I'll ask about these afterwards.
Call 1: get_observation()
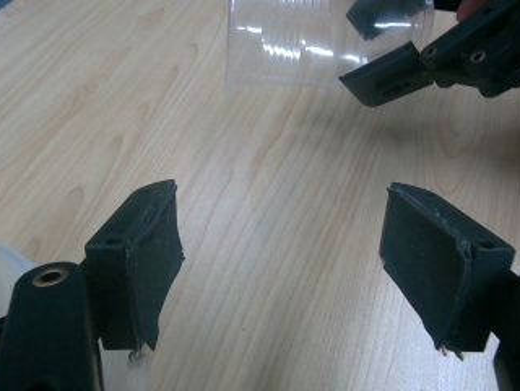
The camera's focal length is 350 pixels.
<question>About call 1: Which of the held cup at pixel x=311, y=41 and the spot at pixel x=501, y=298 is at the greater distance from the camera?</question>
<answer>Probably the held cup at pixel x=311, y=41.</answer>
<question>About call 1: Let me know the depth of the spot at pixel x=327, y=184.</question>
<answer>About 0.22 m.</answer>
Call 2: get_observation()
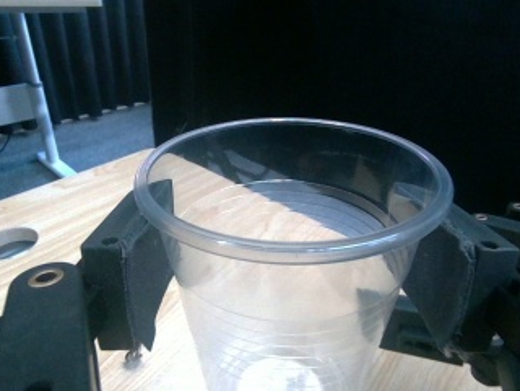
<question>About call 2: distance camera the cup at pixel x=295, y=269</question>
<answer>It's 0.06 m away.</answer>
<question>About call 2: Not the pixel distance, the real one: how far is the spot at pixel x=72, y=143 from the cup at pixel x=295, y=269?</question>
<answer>About 2.04 m, straight-line.</answer>
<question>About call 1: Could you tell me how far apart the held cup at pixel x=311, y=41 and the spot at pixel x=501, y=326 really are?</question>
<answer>Straight line: 0.15 m.</answer>
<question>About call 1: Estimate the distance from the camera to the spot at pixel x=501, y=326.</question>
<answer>Approximately 0.07 m.</answer>
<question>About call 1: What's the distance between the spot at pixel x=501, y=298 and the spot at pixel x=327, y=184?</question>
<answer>roughly 0.15 m</answer>
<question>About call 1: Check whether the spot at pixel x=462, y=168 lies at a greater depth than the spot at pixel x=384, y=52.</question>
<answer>yes</answer>
